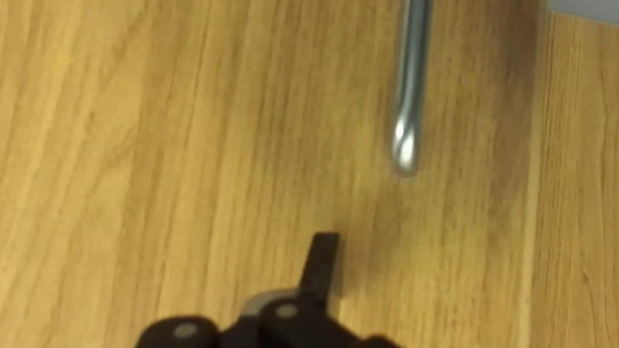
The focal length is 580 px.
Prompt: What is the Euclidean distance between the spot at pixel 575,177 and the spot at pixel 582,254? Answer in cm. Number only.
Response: 5

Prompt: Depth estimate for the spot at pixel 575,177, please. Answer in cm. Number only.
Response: 33

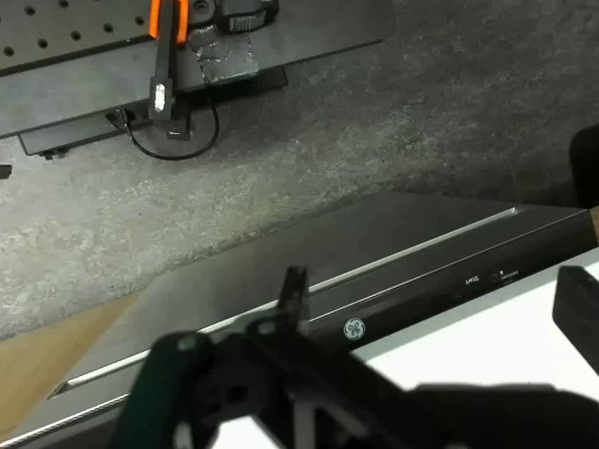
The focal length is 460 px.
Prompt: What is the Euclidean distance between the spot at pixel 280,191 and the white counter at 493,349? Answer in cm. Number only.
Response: 82

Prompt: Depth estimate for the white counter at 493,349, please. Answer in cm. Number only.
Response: 38

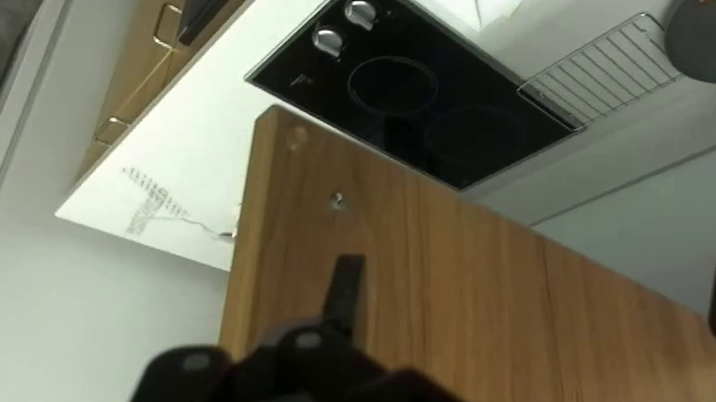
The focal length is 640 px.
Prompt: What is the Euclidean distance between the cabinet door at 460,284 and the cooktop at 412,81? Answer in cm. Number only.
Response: 74

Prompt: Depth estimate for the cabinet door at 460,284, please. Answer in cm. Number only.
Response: 31

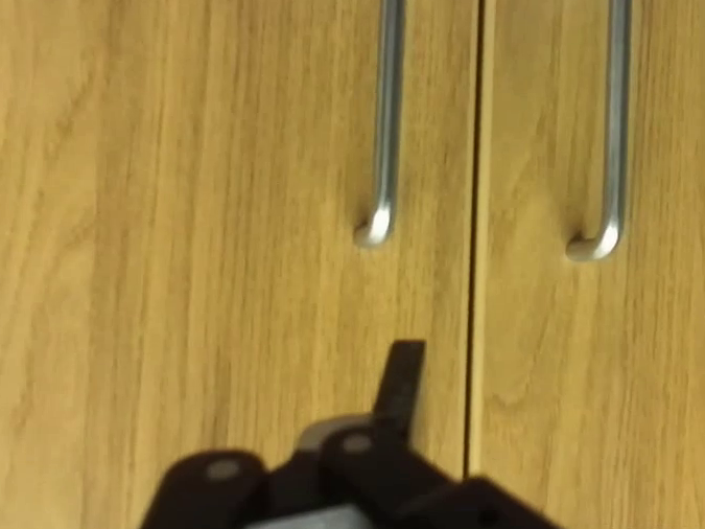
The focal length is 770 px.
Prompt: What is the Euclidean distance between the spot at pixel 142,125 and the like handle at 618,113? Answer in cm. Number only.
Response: 15

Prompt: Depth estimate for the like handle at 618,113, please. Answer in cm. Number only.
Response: 24

